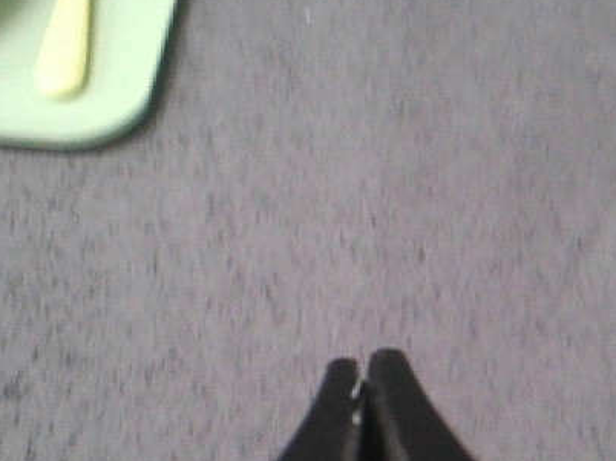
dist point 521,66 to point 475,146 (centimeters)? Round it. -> 7 cm
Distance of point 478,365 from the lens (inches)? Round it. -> 12 in
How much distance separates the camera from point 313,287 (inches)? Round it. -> 12 in
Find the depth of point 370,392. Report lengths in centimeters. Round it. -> 10 cm
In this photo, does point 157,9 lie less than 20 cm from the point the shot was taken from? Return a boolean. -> false
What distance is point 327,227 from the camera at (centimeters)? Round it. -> 33 cm
